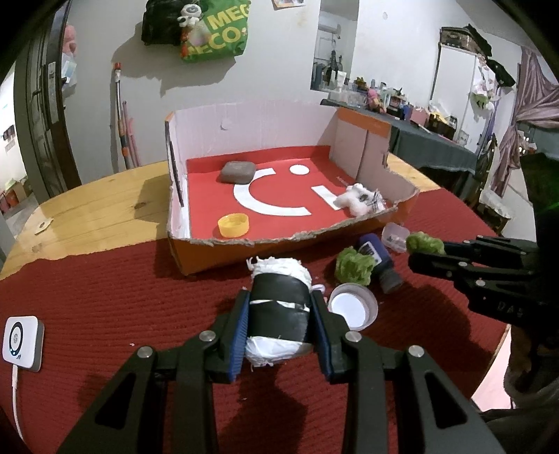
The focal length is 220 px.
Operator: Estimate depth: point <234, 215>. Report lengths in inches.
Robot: 8.2 inches.
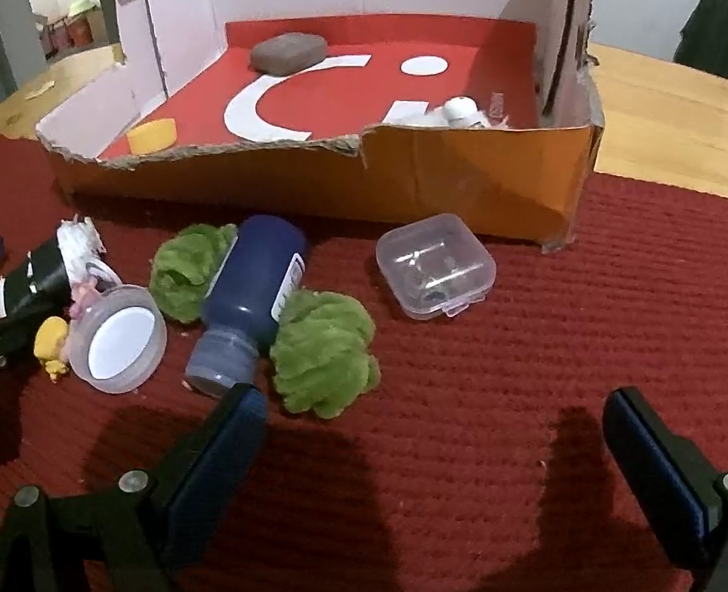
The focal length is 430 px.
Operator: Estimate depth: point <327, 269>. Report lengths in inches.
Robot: 6.1 inches.
